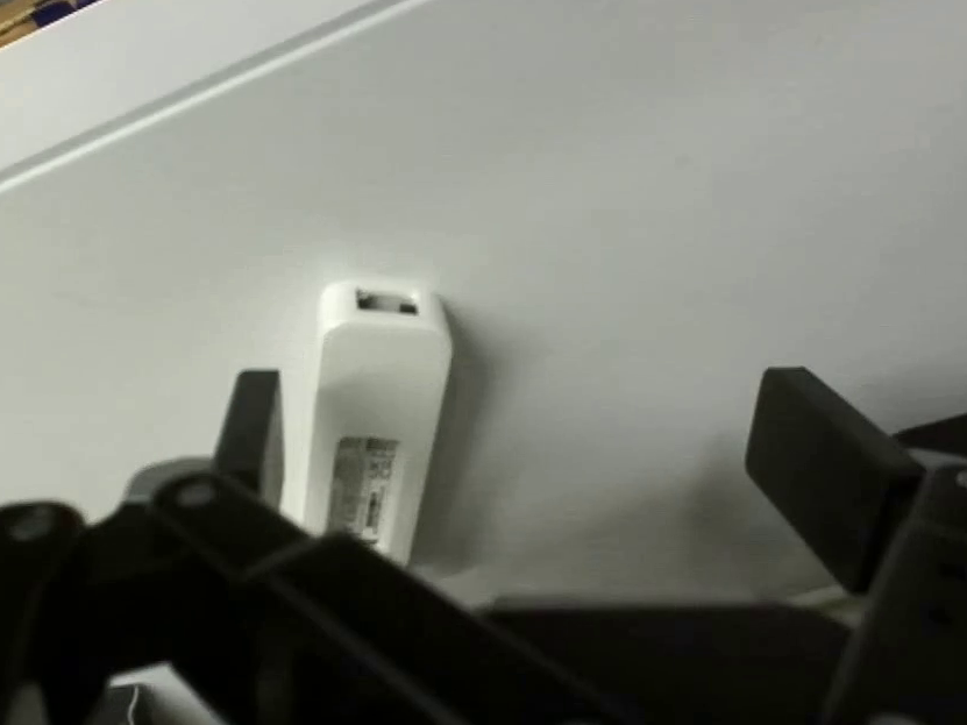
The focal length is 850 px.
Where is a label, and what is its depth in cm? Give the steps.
Pixel: (363, 488)
Edge pixels: (332, 487), (393, 492)
Apparent span = √((393 − 332)² + (492 − 487)²) = 61 px
Real span ≈ 1.4 cm
Distance = focal length × real span ÷ apparent span = 850 × 1.4 ÷ 61 = 19.5 cm
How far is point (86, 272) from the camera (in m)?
0.177
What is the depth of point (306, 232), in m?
0.174
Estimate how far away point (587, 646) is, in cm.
8.8
